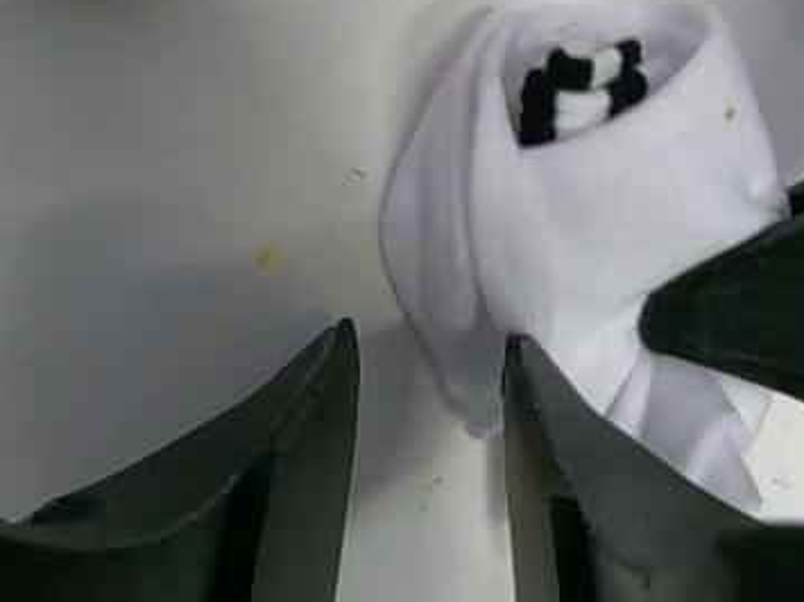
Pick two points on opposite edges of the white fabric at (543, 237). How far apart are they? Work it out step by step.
Actual span ≈ 5.9 cm
Edges: (382, 224), (719, 252)
Span in pixels = √((719 − 382)² + (252 − 224)²) = 338 px
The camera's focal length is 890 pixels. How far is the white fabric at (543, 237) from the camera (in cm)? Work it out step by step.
Distance from the camera = focal length × actual span ÷ span in pixels = 890 × 5.9 ÷ 338 = 15.5 cm
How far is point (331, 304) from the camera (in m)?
0.157
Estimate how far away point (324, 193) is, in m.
0.153
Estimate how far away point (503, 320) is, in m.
0.151
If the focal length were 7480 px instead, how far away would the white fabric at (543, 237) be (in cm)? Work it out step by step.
Distance from the camera = focal length × actual span ÷ span in pixels = 7480 × 5.9 ÷ 338 = 130.6 cm
